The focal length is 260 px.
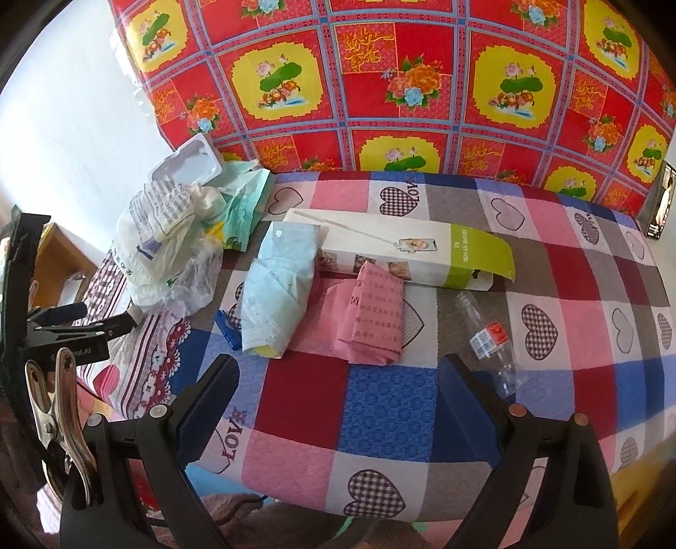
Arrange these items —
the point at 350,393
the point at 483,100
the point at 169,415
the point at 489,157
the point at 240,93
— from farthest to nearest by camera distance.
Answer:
1. the point at 489,157
2. the point at 240,93
3. the point at 483,100
4. the point at 350,393
5. the point at 169,415

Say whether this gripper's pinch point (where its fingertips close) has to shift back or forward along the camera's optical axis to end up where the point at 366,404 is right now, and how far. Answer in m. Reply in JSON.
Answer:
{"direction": "forward", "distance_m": 0.061}

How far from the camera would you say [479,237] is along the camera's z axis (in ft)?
0.697

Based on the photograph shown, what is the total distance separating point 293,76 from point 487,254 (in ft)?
0.947

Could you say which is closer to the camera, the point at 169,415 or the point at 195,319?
the point at 169,415

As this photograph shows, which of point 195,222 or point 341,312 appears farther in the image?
point 195,222

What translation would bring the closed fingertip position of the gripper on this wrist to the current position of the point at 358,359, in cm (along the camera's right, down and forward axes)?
(1.4, 2.4, 6.9)

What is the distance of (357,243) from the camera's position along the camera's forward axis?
0.227m

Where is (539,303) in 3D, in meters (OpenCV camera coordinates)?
(0.201, 0.021, 0.205)

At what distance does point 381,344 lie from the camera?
0.192 m

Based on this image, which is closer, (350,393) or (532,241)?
(350,393)

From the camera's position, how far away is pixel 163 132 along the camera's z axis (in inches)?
11.60

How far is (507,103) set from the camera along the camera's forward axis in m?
0.209

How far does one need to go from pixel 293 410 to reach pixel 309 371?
37 millimetres

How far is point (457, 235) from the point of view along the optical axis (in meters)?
0.216

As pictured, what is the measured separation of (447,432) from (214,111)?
45.3cm

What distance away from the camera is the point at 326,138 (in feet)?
1.026

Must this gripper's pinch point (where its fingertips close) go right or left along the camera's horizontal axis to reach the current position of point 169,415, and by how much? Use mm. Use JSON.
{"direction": "left", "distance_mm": 56}

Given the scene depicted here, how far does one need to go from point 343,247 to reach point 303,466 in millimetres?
189

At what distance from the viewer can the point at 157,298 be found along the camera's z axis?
0.254 meters

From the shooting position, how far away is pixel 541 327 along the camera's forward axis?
193 millimetres

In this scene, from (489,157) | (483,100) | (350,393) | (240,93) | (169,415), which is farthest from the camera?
(489,157)

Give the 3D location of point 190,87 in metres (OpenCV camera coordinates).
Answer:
(-0.202, -0.265, 0.234)

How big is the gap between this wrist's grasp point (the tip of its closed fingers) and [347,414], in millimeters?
89

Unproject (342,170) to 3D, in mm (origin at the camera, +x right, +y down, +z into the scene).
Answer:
(4, -160, 348)

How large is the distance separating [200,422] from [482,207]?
33.8 centimetres
